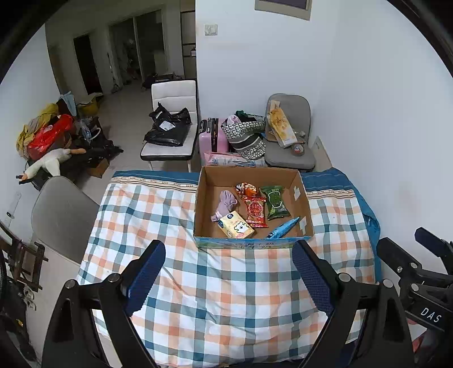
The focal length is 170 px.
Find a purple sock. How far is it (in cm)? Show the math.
Location: (224, 204)
Edge pixels: (220, 218), (231, 192)
Size in the image = √((231 - 220)² + (218 - 192)²) = 28 px
True size ≈ 9.5 cm
Distance = focal length · true size / size in the image = 170 · 9.5 / 28 = 57.7 cm
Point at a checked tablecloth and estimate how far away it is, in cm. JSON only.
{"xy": [226, 283], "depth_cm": 44.7}
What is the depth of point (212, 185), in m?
0.641
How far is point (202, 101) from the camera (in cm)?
128.5
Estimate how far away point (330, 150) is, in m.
1.001
